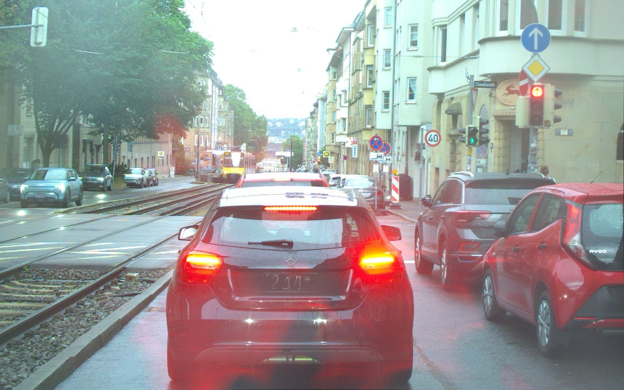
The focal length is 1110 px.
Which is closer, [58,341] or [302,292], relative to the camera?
[302,292]

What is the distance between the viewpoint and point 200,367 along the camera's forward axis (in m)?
7.55

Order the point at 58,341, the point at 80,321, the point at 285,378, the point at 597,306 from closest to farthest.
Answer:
the point at 285,378
the point at 597,306
the point at 58,341
the point at 80,321

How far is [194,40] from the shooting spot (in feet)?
246

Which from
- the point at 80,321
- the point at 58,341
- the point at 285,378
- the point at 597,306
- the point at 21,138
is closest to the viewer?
the point at 285,378

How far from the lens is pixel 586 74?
34.2 m

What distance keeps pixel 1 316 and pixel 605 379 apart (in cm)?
680

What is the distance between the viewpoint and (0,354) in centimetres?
934

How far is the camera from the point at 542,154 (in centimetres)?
3428

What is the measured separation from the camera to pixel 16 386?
7734 mm

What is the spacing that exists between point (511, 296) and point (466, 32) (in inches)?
1410

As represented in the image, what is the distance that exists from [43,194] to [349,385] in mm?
36884

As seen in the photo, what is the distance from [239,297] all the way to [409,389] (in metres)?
1.38

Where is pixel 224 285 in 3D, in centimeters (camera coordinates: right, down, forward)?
(-58, 64, 760)

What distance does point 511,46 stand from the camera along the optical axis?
3446 centimetres

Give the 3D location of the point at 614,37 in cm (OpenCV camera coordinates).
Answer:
(937, -469, 3428)

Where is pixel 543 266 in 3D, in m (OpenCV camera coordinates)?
(2.03, 0.66, 9.69)

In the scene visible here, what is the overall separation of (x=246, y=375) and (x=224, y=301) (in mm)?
521

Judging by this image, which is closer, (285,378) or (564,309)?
(285,378)

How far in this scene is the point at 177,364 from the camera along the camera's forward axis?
24.9 feet

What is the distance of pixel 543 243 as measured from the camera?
9769 mm

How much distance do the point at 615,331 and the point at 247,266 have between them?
3280 millimetres

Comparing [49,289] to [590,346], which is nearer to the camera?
[590,346]
